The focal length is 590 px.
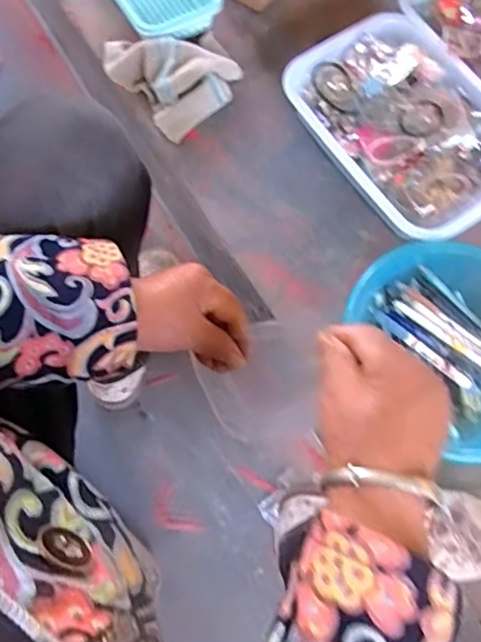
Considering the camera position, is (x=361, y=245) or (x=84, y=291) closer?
(x=84, y=291)

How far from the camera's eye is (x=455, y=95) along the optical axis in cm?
70.2

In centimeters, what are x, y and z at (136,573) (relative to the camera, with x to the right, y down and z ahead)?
(-6.1, 14.0, 35.6)

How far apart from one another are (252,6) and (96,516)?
736 millimetres

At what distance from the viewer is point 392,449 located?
1.062 feet

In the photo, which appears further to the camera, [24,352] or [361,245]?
[361,245]

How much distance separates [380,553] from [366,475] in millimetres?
37

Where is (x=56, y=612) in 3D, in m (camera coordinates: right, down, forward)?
(-0.064, 0.097, 0.213)

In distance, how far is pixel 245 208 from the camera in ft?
2.36

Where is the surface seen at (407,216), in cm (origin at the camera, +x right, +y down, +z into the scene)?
(19.8, -13.0, 71.0)

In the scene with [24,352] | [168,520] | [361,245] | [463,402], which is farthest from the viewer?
[168,520]

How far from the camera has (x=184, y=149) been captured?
74.6 centimetres

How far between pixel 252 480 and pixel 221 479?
4.2 centimetres

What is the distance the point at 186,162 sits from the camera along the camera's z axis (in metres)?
0.75

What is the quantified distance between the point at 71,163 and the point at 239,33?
1.616ft

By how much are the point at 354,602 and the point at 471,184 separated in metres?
0.54

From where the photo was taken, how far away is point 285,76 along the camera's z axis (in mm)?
719

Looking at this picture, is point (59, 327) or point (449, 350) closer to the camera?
point (59, 327)

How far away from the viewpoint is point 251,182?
0.73 m

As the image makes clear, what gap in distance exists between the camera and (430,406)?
1.096 feet

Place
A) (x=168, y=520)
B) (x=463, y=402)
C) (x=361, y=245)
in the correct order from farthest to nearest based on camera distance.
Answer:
(x=168, y=520), (x=361, y=245), (x=463, y=402)

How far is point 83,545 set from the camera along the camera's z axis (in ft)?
0.83

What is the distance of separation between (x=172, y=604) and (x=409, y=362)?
23.41 inches
